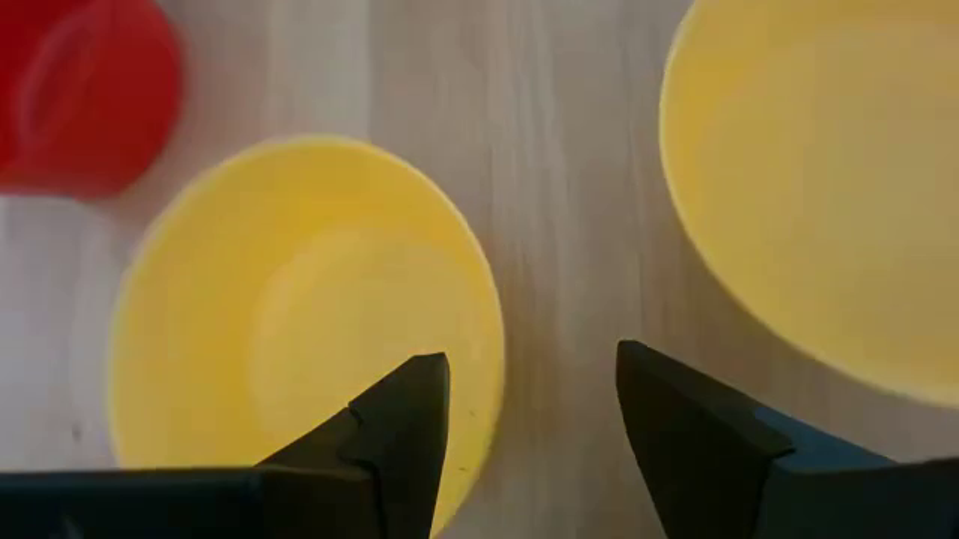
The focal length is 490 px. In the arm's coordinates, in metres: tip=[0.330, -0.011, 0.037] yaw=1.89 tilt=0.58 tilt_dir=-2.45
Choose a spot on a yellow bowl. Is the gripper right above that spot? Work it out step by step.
Yellow bowl: at (307, 277)
Where the gripper would land: (549, 361)
Offset right in the picture ≈ -0.086 m
Offset up in the picture ≈ 0.030 m
Picture right, in the arm's axes = (cos(yaw), sin(yaw)) = (cos(1.89), sin(1.89)) = (-0.314, 0.949)
Picture up, in the arm's axes = (-sin(yaw), cos(yaw)) = (-0.949, -0.314)
Move = offset right × picture right + offset up × picture up = -0.086 × (-0.314, 0.949) + 0.030 × (-0.949, -0.314) = (-0.001, -0.091) m
Goal = tip + move = (0.330, -0.011) + (-0.001, -0.091) = (0.329, -0.102) m
Distance to move = √((-0.001)² + (-0.091)²) = 0.091 m
Lined up (within 0.02 m)? 0.091 ≥ 0.02, so no
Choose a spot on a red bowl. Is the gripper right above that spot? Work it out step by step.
Red bowl: at (92, 66)
Where the gripper would land: (549, 361)
Offset right in the picture ≈ -0.154 m
Offset up in the picture ≈ 0.101 m
Picture right, in the arm's axes = (cos(yaw), sin(yaw)) = (cos(1.89), sin(1.89)) = (-0.314, 0.949)
Picture up, in the arm's axes = (-sin(yaw), cos(yaw)) = (-0.949, -0.314)
Move = offset right × picture right + offset up × picture up = -0.154 × (-0.314, 0.949) + 0.101 × (-0.949, -0.314) = (-0.047, -0.178) m
Goal = tip + move = (0.330, -0.011) + (-0.047, -0.178) = (0.283, -0.189) m
Distance to move = √((-0.047)² + (-0.178)²) = 0.184 m
Lined up (within 0.02 m)? 0.184 ≥ 0.02, so no
